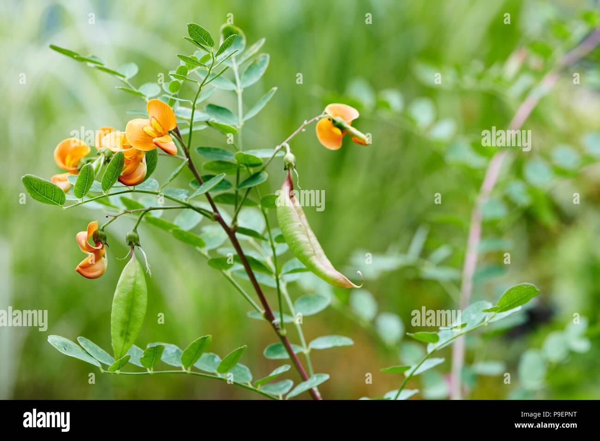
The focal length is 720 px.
(1) please estimate depth for the plant branch at x=249, y=270
Roughly is fine.
Solution: 23 cm.
(2) The thin green stem at x=204, y=376 is how far from the camera? Roughly is fine.
Solution: 23 cm.
(3) What's the distance from my viewpoint to the yellow-orange petal at x=70, y=153? Roughly is fine.
Solution: 23 cm.
(4) Given 9 cm, is the green seed pod at x=305, y=238 nearer the camera than that?
Solution: Nope.
(5) What distance is the surface at x=135, y=317 from the camera at? Roughly is fine.
Solution: 21 cm.
(6) Camera-to-surface at x=300, y=239 range? Roughly is fine.
Solution: 21 cm.
(7) i need the depth for the orange flower at x=94, y=253
Roughly is fine.
Solution: 21 cm.
